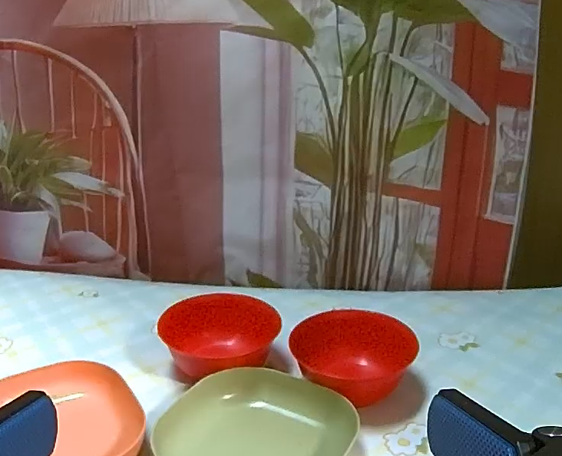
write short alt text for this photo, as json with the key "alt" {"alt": "red bowls and green and orange plates on a pale floral cloth, in front of a backdrop with plants and a chair"}
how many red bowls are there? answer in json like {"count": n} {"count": 2}
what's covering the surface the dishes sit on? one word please tablecloth
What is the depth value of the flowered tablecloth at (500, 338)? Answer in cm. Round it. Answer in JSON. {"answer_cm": 61}
